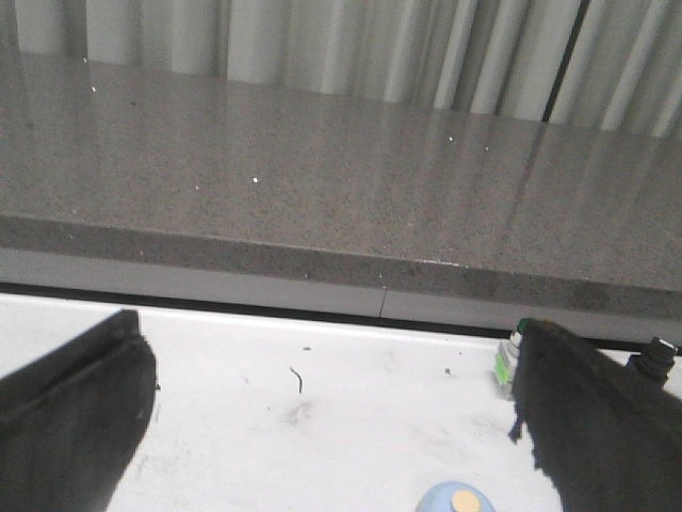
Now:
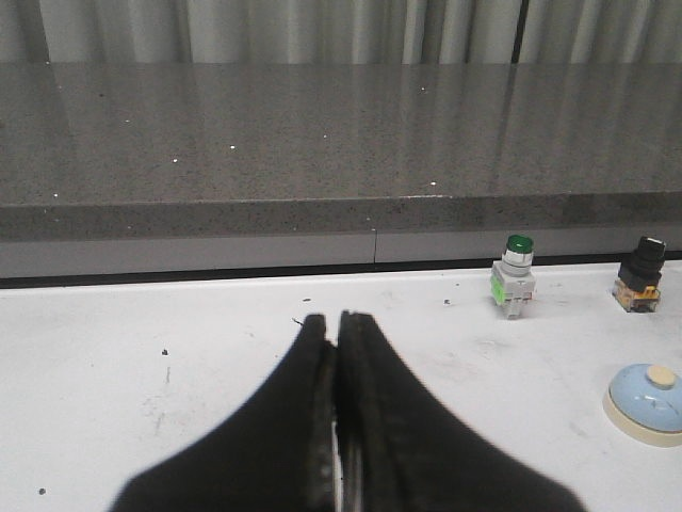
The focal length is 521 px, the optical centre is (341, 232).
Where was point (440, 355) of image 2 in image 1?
[435, 432]
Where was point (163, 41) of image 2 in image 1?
[201, 54]
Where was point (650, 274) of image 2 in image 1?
[657, 376]
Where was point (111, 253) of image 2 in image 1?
[120, 274]
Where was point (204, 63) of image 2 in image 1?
[238, 81]
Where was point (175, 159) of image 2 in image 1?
[197, 186]
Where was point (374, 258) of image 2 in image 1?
[381, 313]
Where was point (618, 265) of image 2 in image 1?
[625, 355]
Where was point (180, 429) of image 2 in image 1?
[163, 477]
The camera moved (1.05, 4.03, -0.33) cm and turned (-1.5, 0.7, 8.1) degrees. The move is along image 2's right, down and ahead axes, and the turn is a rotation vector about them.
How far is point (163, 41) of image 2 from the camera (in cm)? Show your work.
In image 1: (201, 54)
Lens distortion: small
Without the rotation = (201, 54) rotated by (1.5, -0.7, -8.1) degrees = (168, 60)
Shift in y = 60 − 41 = 19 px
Pixels from centre = 60 − 232 = -172 px
Depth = (focal length × move down − pixels from centre × move ahead) / shift = (521 × 4.03 − (-172) × (-0.33)) / 19 = (2099.63 − 56.76) / 19 = 2042.87 / 19 = 107.5 cm
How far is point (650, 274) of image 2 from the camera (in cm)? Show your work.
In image 1: (657, 376)
Lens distortion: small
Without the rotation = (657, 376) rotated by (1.5, -0.7, -8.1) degrees = (663, 316)
Shift in y = 316 − 274 = 42 px
Pixels from centre = 316 − 232 = 84 px
Depth = (focal length × move down − pixels from centre × move ahead) / shift = (521 × 4.03 − 84 × (-0.33)) / 42 = (2099.63 − (-27.72)) / 42 = 2127.35 / 42 = 50.7 cm
